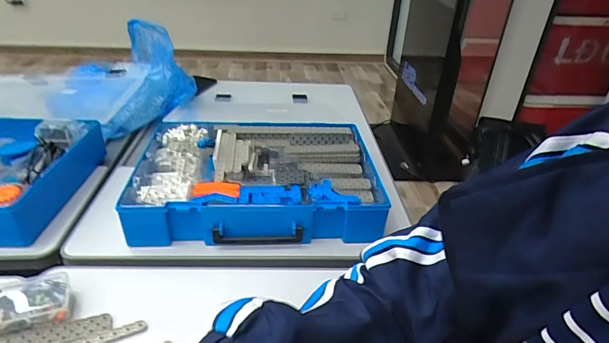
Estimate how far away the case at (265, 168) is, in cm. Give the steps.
Endpoints: (116, 203), (390, 203)
Real size ≈ 43.7 cm
Size in pixels = 390 − 116 = 274 px
Focal length ≈ 390 px
Depth = focal length × real size / size in pixels = 390 × 43.7 / 274 = 62.2 cm
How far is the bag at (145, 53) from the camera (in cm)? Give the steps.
Endpoints: (102, 131), (194, 79)
Real size ≈ 23.9 cm
Size in pixels = √((194 − 102)² + (131 − 79)²) = 106 px
Depth = focal length × real size / size in pixels = 390 × 23.9 / 106 = 87.9 cm
